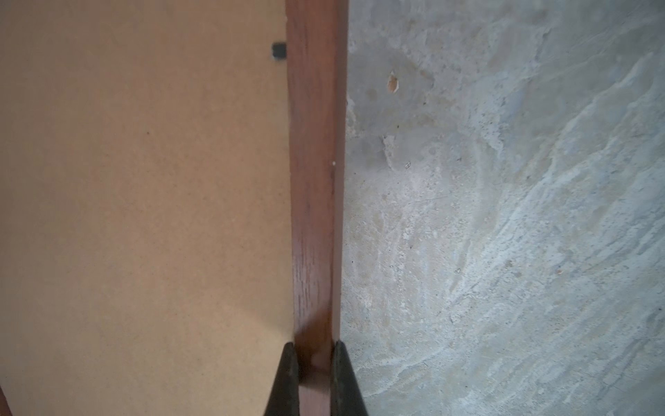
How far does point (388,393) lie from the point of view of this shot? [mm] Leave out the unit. 229
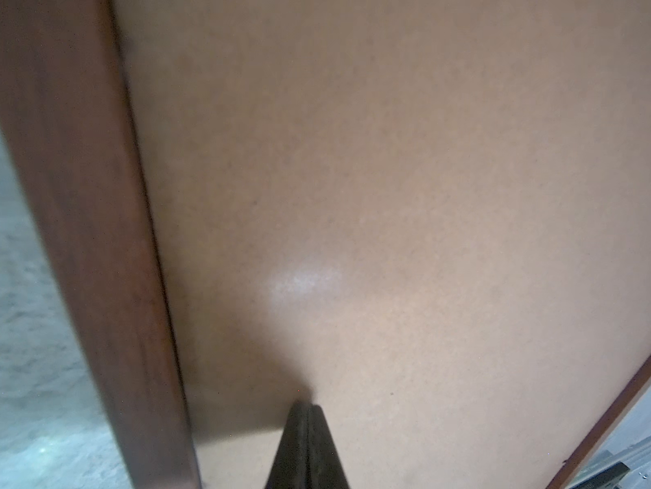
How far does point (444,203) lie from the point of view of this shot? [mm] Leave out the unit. 80
